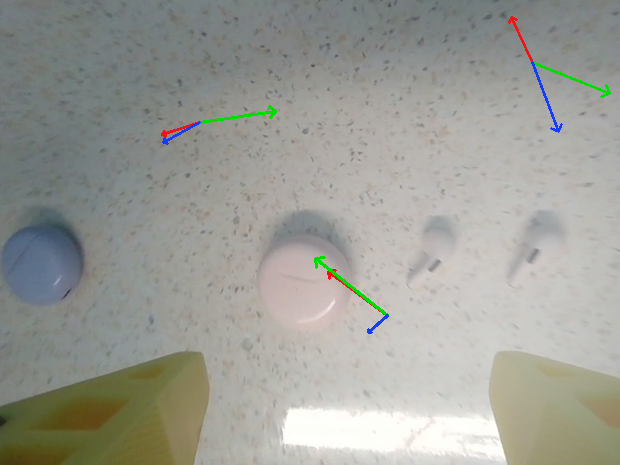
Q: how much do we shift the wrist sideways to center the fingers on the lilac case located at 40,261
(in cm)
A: left: 18.0
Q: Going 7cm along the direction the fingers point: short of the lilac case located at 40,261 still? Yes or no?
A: Yes.
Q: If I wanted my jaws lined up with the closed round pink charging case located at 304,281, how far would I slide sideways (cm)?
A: left: 2.0
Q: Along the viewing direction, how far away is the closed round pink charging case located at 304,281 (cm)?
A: 20.5
